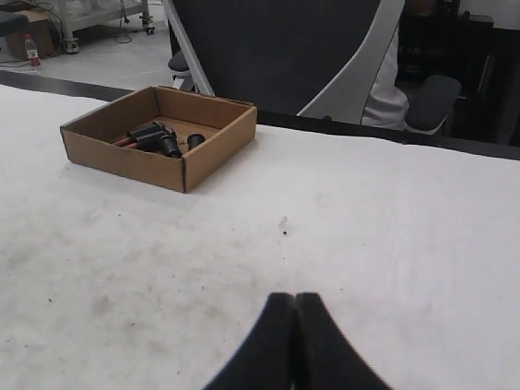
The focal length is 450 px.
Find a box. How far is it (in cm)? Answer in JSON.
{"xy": [187, 112], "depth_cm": 58.7}
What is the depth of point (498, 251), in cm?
39.9
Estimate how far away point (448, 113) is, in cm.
100.2
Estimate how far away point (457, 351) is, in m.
0.30
